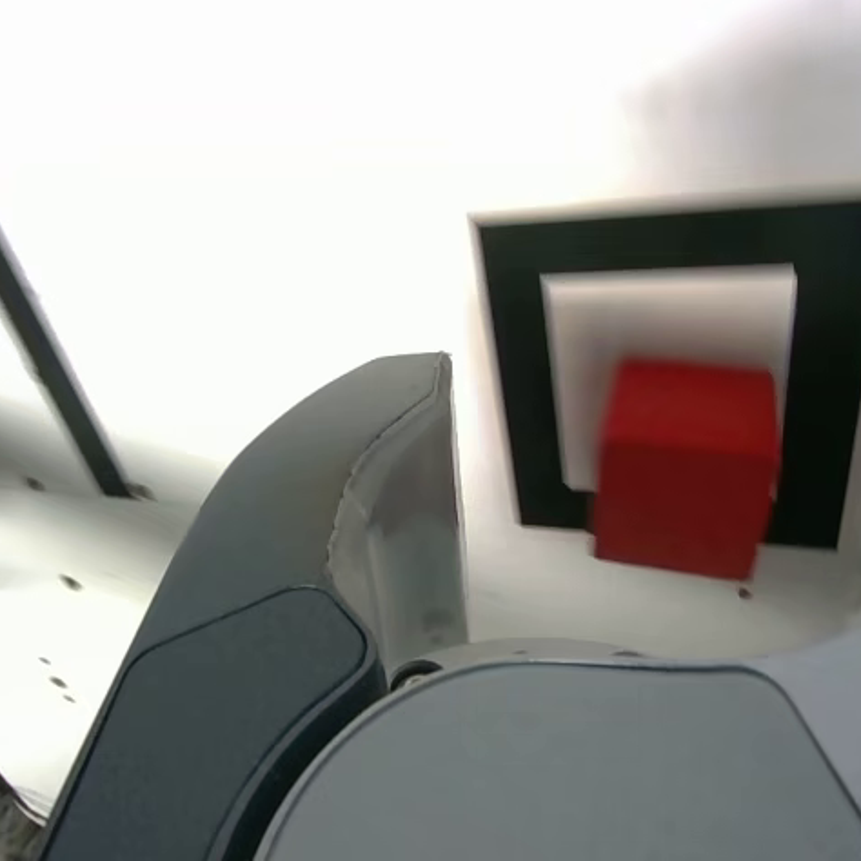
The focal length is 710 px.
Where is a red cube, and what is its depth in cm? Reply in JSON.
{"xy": [689, 453], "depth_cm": 16.6}
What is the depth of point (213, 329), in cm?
23.8
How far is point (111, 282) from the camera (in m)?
0.24
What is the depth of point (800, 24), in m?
0.14
